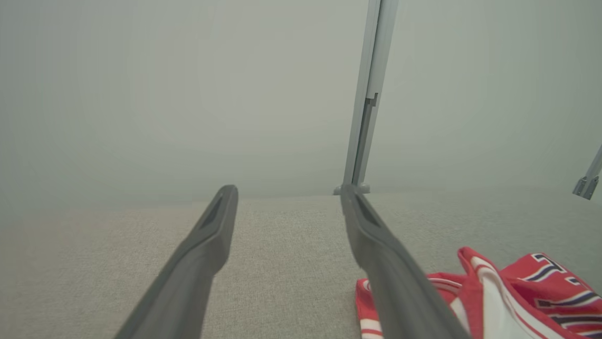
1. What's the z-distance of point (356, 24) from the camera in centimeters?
54.8 centimeters
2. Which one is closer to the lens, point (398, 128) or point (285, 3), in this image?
point (285, 3)
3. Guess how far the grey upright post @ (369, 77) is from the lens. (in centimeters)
63.1 centimeters
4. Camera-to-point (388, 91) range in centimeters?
65.5 centimeters
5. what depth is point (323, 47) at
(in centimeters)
55.2 centimeters
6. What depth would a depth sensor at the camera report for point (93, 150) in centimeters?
51.5 centimeters
